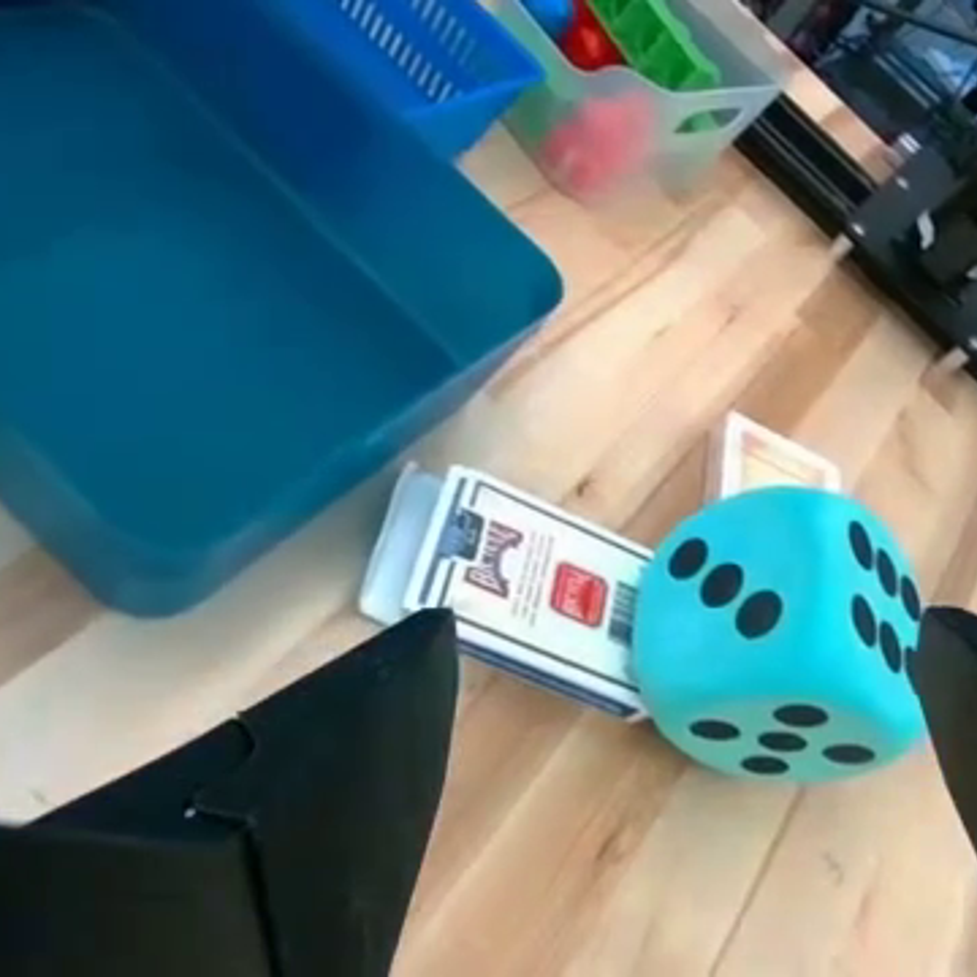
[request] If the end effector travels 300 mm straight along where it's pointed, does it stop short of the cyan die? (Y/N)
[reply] N.
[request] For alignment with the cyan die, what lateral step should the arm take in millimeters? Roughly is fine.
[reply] It's 38 mm right.
